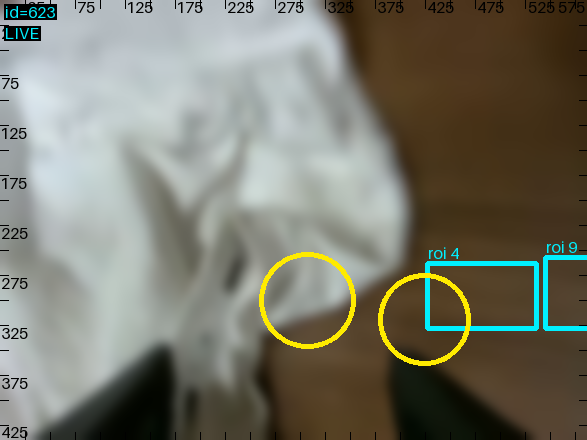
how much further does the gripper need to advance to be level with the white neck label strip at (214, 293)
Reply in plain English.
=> The white neck label strip at (214, 293) lies ahead of the gripper tips, along the gripper axis, by 3.1 in.
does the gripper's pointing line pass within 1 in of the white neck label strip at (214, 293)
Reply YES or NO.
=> NO
